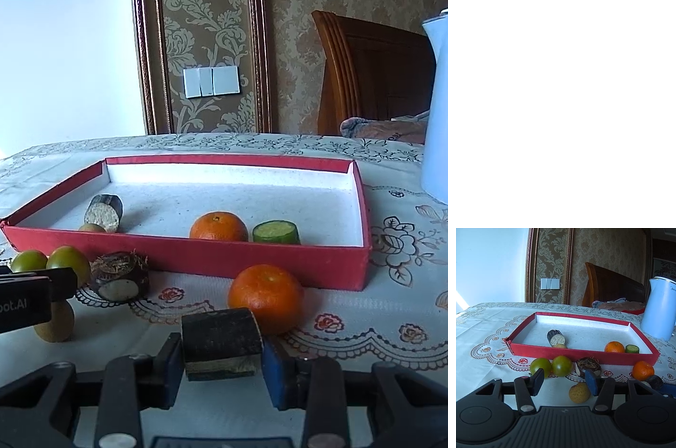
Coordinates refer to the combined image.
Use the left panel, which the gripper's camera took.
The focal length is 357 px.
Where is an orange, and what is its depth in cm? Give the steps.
Pixel: (218, 226)
Opposite edges: (193, 224), (246, 227)
Apparent size = √((246 − 193)² + (227 − 224)²) = 53 px
Real size ≈ 3.9 cm
Distance from the camera = focal length × real size / apparent size = 357 × 3.9 / 53 = 26.3 cm
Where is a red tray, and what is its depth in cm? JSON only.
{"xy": [184, 252], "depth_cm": 24.3}
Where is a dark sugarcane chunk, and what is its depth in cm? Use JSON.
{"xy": [220, 343], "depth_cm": 13.4}
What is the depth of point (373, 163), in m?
0.47
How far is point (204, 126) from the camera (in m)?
1.03
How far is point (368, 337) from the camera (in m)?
0.19
